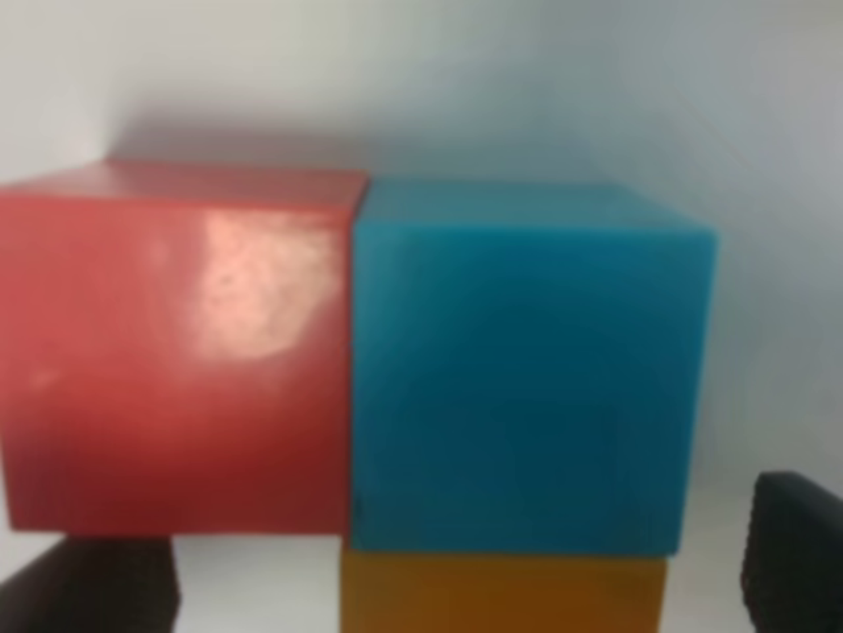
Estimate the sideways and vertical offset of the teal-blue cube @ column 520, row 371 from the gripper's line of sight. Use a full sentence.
Relative to where the gripper currently aims, the teal-blue cube @ column 520, row 371 lies 0.7 centimeters to the right and 3.3 centimeters up.

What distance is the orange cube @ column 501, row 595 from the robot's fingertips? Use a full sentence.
The gap from the gripper tips to the orange cube @ column 501, row 595 is around 1.7 centimeters.

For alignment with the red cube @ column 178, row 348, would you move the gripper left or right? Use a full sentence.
Horizontally, the red cube @ column 178, row 348 is offset from the gripper to the left.

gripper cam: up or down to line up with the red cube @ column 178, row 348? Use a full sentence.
In the wrist camera frame, the gripper points at the red cube @ column 178, row 348 by going up.

